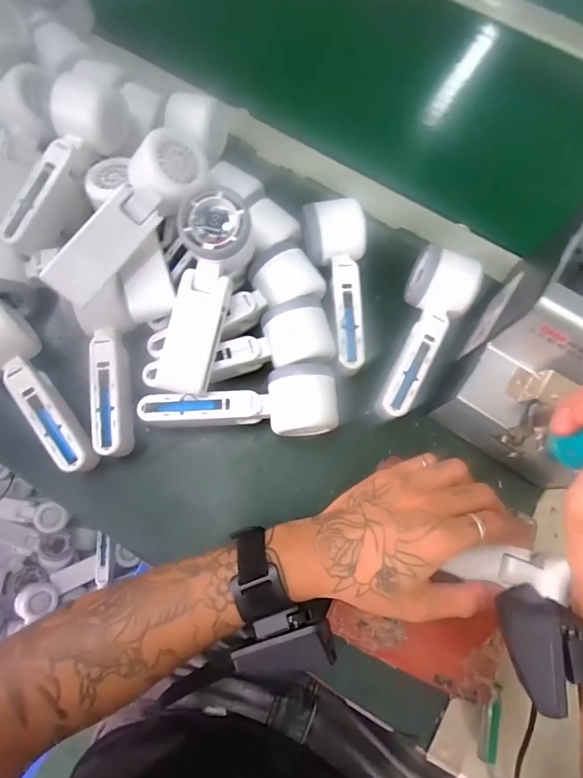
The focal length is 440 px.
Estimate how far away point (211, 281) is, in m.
0.34
